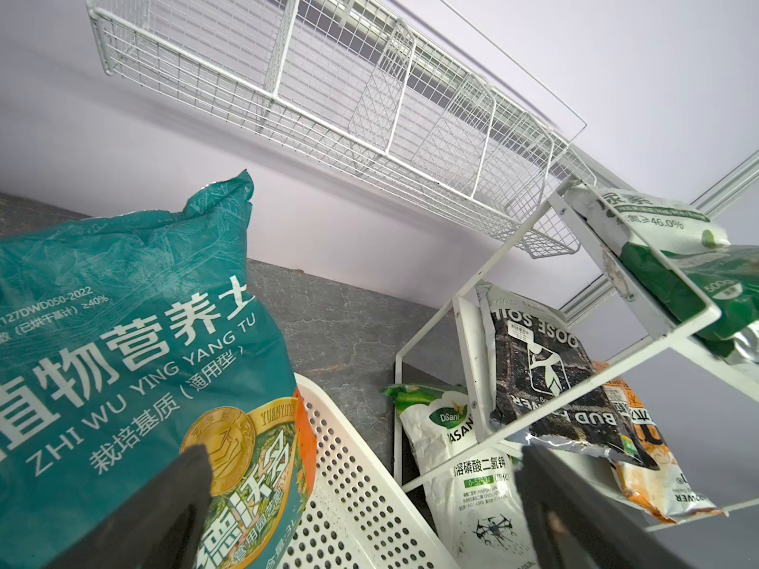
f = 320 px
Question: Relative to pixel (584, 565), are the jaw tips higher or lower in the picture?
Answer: The jaw tips are higher in the picture.

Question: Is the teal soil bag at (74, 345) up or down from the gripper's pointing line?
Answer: Go down.

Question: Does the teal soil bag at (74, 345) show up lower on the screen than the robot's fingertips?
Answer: No.

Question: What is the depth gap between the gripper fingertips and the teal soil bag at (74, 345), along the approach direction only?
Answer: Still 3.1 inches.

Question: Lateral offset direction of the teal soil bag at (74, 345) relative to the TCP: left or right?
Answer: Left.

